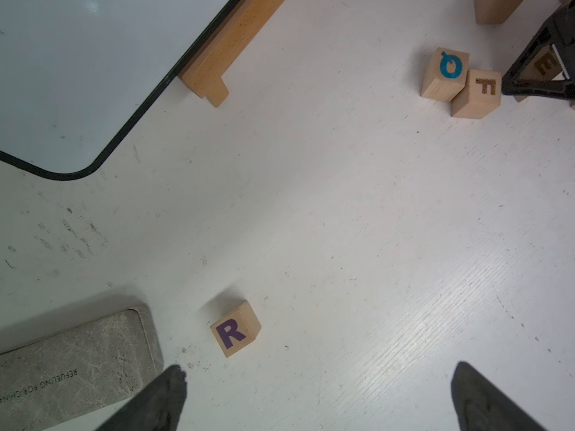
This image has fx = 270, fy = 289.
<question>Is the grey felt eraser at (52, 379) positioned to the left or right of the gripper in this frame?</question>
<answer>Left</answer>
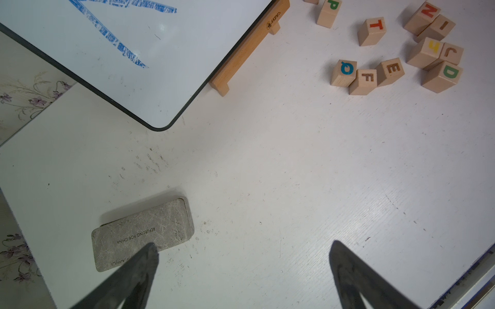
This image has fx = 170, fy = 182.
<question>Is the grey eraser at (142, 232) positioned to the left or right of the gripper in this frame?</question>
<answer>Left</answer>
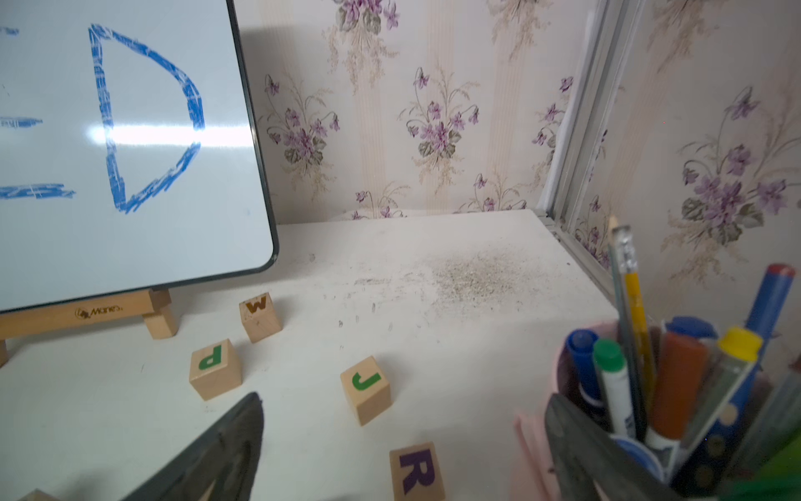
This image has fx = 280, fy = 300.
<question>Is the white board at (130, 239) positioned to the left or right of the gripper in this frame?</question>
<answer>Left</answer>
